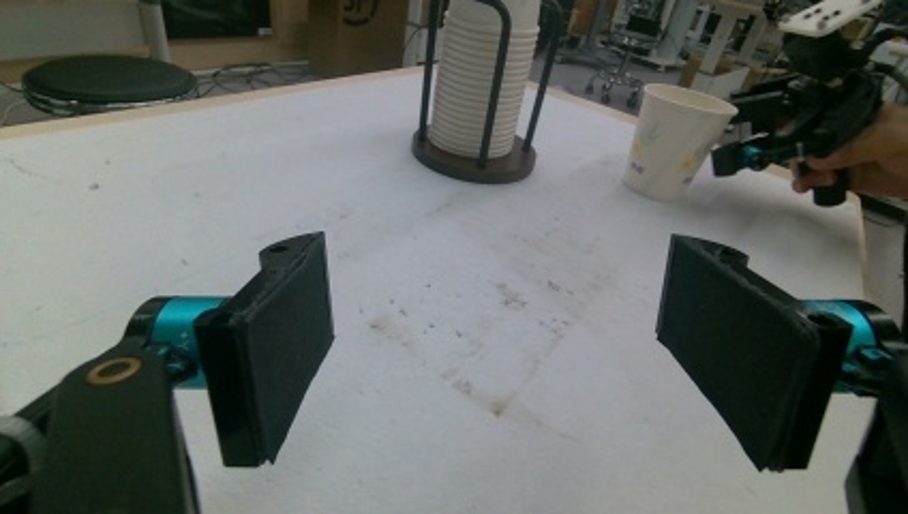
To fit around the cup @ (686, 116), the fingers should spread 5.8 cm.
In real life, the cup @ (686, 116) is about 9.5 cm long.
The camera is separated from the cup @ (686, 116) by 35.2 cm.
